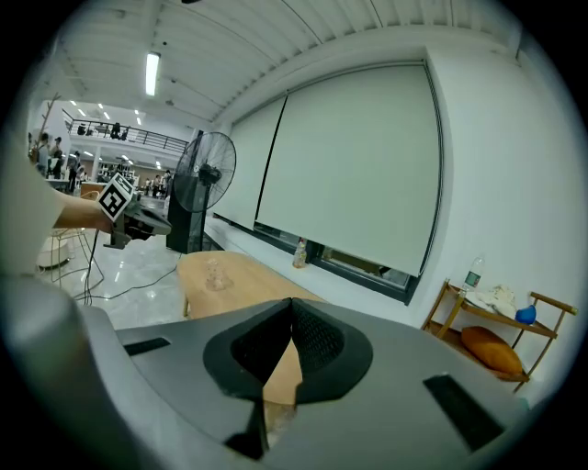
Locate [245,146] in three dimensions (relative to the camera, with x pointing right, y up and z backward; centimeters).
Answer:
(-80.2, 144.0, -201.3)

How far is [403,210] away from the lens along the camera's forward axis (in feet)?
2.581

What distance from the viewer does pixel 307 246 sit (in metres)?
1.294

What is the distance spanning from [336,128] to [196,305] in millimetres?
1567

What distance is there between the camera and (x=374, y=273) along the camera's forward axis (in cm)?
107.0

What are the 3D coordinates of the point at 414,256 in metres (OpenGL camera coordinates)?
(0.786, -0.151, -0.739)

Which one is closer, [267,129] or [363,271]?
[363,271]

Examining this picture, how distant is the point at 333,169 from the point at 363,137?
0.373 metres

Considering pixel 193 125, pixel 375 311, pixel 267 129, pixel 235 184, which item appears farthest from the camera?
pixel 193 125

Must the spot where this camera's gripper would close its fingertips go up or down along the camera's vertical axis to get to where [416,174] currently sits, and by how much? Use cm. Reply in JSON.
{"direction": "up", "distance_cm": 45.0}

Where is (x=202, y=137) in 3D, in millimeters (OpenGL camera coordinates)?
(-851, 895, -1001)

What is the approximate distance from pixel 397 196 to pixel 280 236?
1.284 m

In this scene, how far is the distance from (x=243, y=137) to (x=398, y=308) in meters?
3.022

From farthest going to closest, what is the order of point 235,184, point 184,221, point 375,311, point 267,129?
1. point 235,184
2. point 267,129
3. point 184,221
4. point 375,311

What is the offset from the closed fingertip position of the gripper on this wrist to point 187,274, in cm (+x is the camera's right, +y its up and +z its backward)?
(-49.8, -13.9, -44.8)

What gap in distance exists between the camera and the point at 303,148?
1298 millimetres

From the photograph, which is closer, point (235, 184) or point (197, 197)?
point (197, 197)

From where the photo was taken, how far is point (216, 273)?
0.626 meters

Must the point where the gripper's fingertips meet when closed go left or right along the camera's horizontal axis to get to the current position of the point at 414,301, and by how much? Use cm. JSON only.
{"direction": "right", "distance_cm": 76.6}

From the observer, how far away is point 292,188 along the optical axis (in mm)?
1380

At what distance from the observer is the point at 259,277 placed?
72.7cm

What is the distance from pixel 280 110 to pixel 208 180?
1406mm

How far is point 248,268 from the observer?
805mm

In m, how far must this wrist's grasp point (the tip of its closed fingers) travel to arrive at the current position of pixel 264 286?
0.595

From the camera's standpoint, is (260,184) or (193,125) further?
(193,125)

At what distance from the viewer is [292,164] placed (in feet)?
4.548

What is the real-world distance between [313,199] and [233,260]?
0.828m
